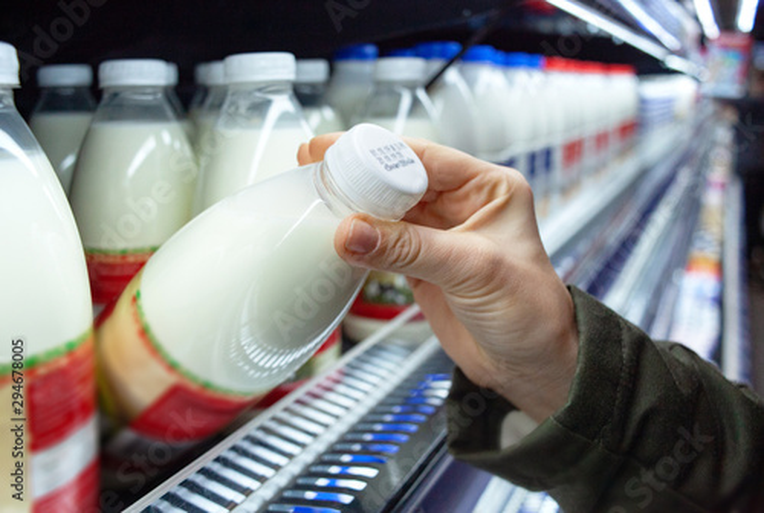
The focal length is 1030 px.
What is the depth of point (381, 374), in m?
0.621
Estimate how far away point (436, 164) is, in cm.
51.1
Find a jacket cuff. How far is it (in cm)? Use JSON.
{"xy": [564, 425], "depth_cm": 50.5}
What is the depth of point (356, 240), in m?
0.423
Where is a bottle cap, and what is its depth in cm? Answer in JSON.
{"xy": [378, 171], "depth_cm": 41.6}
